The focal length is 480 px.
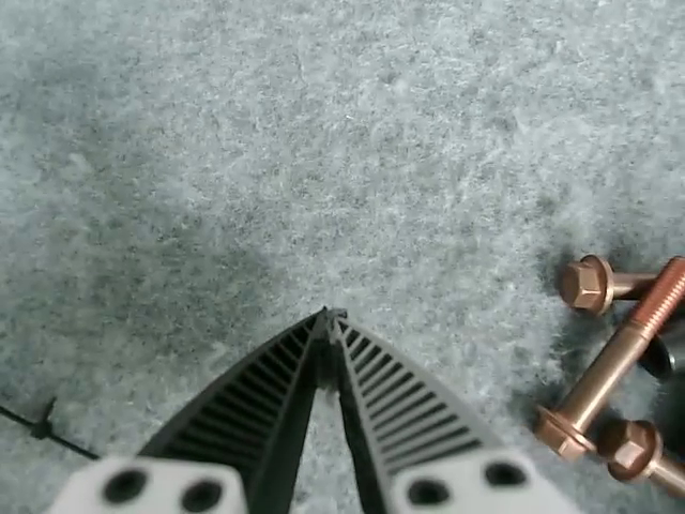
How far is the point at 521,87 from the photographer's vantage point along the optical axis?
7.35 inches

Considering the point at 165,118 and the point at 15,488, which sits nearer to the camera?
the point at 15,488

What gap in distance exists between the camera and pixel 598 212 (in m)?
0.175

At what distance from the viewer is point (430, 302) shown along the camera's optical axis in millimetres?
168

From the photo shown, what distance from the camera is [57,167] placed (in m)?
0.180

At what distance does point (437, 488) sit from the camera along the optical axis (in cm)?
7.3

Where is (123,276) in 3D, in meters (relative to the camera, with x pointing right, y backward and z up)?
(-0.077, -0.171, -0.007)

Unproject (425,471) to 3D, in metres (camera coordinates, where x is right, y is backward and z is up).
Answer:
(0.013, -0.074, -0.033)

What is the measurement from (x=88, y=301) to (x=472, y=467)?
145mm

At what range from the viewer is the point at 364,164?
0.589 feet

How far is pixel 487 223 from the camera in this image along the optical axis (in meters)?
0.174

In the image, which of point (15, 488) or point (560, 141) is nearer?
point (15, 488)

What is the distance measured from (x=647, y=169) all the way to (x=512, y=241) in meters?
0.059

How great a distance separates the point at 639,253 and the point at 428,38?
11.3 cm

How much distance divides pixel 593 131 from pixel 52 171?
0.202 meters

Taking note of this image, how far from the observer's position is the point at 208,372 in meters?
0.163

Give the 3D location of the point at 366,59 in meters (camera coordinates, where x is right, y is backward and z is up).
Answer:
(0.010, -0.190, 0.078)

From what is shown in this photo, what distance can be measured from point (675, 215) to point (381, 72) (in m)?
0.120

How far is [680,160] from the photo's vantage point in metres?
0.179

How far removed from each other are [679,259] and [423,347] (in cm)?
8.5
